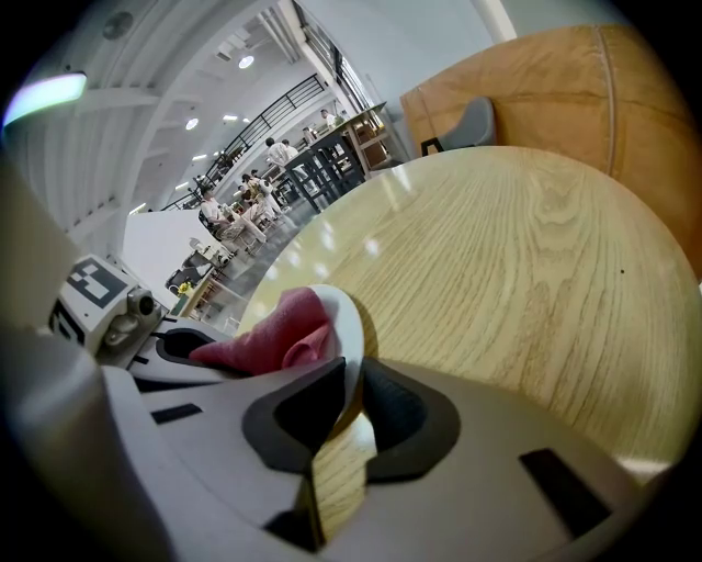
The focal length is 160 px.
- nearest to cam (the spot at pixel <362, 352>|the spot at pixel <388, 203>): spot at pixel <362, 352>
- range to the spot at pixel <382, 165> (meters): 2.416
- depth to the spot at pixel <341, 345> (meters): 0.123
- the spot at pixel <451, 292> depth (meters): 0.110
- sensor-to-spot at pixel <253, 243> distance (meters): 3.608
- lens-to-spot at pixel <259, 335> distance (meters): 0.119
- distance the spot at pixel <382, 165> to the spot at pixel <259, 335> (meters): 3.012
